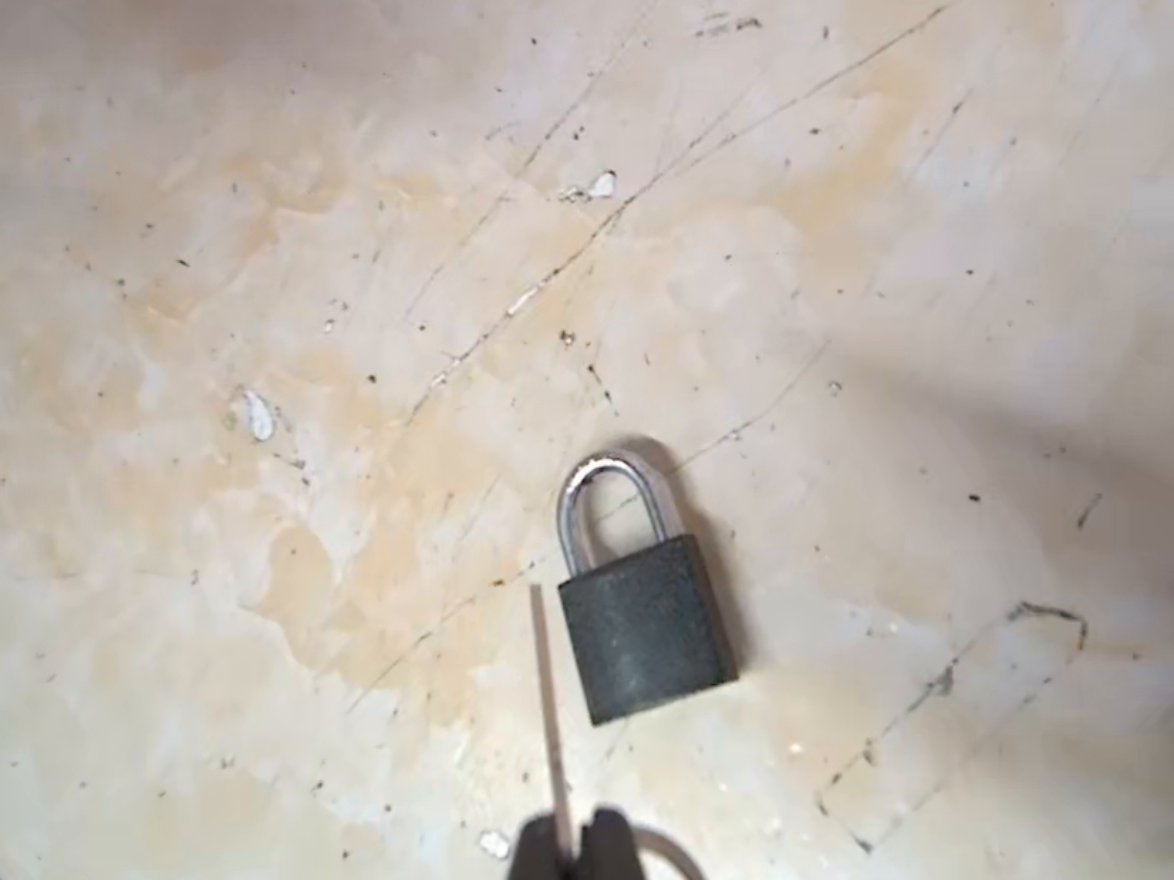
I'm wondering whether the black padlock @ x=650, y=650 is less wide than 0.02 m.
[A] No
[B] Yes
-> A
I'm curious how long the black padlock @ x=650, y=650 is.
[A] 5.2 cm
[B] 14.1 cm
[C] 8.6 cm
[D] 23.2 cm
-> A
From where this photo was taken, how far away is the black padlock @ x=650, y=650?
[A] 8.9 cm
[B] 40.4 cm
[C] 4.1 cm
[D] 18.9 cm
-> D
